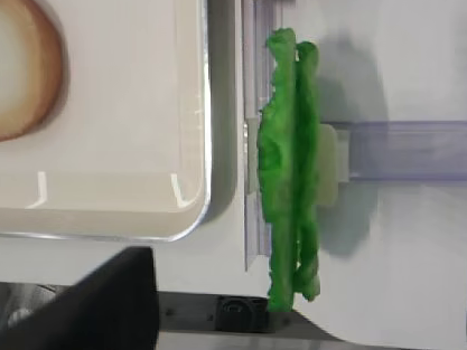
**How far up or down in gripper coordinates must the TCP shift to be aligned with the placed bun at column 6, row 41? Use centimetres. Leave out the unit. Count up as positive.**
2.2

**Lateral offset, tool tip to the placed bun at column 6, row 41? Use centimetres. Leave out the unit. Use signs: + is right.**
-16.8

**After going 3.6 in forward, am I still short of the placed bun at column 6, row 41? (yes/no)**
Yes

